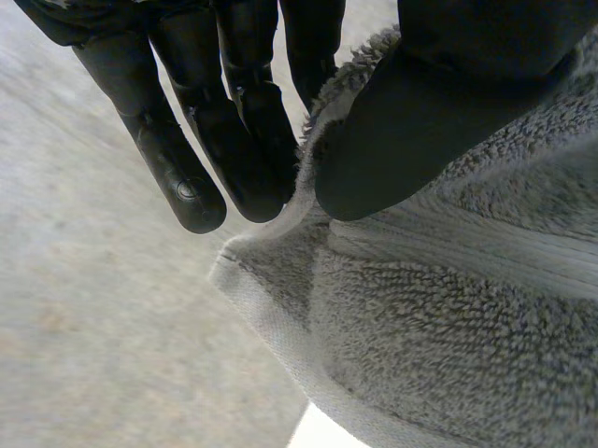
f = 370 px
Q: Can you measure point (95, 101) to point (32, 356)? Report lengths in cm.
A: approximately 40.9 cm
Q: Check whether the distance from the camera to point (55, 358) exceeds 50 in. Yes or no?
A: no
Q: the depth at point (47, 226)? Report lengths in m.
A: approximately 0.550 m
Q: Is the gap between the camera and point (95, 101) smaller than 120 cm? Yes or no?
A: yes
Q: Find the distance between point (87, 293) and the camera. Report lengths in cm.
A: approximately 54.8 cm
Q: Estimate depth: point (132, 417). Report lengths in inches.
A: approximately 20.9 in
